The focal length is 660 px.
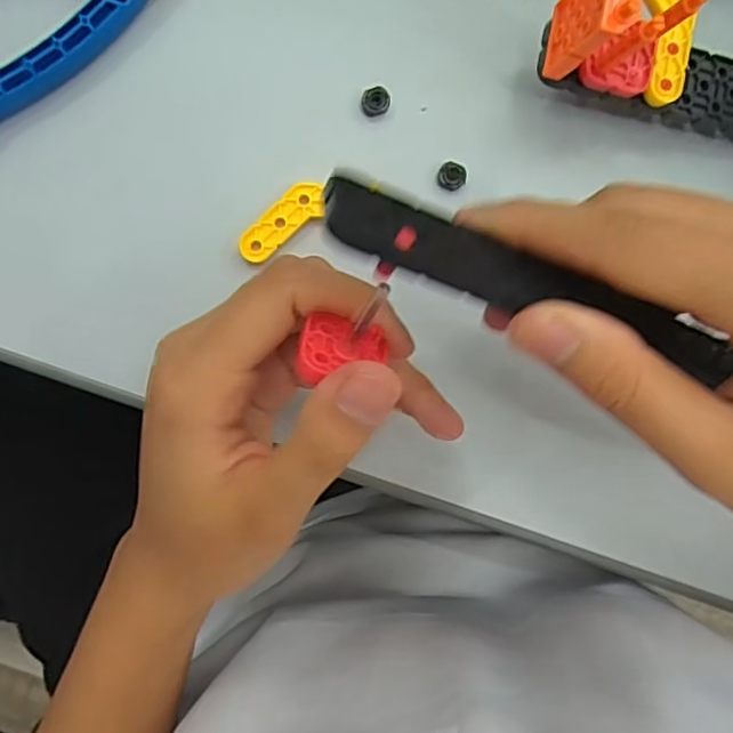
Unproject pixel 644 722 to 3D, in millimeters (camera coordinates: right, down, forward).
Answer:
(81, 104, 192)

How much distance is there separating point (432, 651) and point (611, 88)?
0.713ft

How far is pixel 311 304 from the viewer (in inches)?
7.26

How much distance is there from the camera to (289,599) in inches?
13.10

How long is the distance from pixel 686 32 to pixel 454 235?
0.456 ft

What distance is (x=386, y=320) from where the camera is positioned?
0.626 ft

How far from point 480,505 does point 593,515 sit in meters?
0.050

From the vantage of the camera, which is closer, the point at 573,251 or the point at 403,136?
the point at 573,251

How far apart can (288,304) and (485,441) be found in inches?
4.68

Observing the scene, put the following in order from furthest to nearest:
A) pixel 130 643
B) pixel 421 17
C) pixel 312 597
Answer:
pixel 312 597, pixel 421 17, pixel 130 643

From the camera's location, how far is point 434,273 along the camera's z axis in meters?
0.154

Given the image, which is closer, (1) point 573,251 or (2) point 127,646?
(1) point 573,251

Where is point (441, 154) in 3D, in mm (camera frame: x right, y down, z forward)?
(29, -83, 257)

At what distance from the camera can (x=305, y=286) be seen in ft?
0.599

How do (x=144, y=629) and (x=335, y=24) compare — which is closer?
(x=144, y=629)

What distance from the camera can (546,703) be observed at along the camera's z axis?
0.209 meters

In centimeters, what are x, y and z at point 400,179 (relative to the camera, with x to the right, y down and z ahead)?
(1.3, -7.2, 25.5)

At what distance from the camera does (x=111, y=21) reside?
238 mm

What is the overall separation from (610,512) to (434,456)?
7.9 centimetres

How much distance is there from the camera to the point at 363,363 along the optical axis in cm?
16.5

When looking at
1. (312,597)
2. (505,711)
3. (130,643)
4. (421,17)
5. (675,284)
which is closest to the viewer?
(675,284)

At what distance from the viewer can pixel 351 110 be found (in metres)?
0.254
